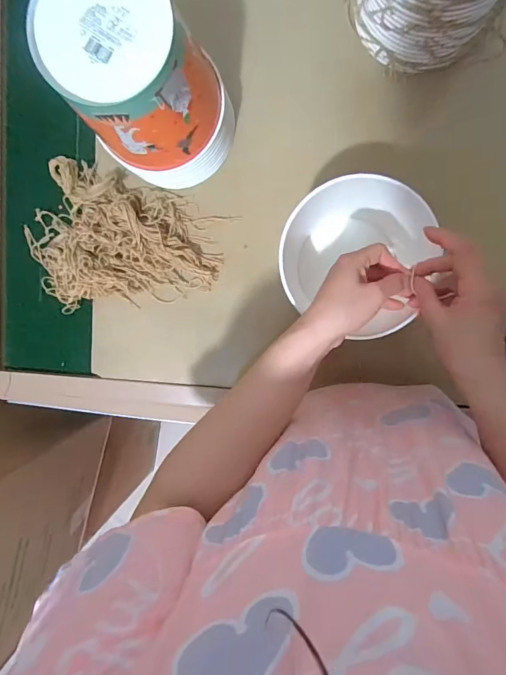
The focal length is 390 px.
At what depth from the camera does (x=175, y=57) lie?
1.129ft

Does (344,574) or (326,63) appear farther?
(326,63)

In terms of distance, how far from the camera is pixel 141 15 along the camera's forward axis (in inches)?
13.47

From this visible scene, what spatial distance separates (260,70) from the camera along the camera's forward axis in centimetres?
49.6

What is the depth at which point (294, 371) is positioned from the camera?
1.160 ft

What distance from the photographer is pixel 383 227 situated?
1.643ft

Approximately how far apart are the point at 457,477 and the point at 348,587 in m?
0.13

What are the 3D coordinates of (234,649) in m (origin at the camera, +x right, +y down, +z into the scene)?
(-0.008, 0.150, 0.193)

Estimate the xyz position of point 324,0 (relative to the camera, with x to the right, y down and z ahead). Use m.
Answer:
(0.090, -0.421, 0.473)

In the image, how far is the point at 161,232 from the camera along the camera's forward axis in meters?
0.54

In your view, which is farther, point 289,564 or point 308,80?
point 308,80

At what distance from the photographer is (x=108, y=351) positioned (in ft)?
1.93

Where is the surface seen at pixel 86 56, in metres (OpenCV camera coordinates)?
(-0.149, -0.252, 0.353)

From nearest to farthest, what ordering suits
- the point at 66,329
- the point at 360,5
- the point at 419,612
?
the point at 419,612
the point at 360,5
the point at 66,329

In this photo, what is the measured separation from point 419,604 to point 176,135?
0.45 m

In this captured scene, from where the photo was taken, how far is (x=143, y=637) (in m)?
0.21

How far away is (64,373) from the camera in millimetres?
614

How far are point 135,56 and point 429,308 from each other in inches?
13.55

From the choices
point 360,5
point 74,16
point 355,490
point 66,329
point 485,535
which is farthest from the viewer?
point 66,329

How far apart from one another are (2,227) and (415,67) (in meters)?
0.60

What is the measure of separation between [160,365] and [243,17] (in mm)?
481

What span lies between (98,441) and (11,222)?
0.50m

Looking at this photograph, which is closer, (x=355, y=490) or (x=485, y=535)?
(x=485, y=535)
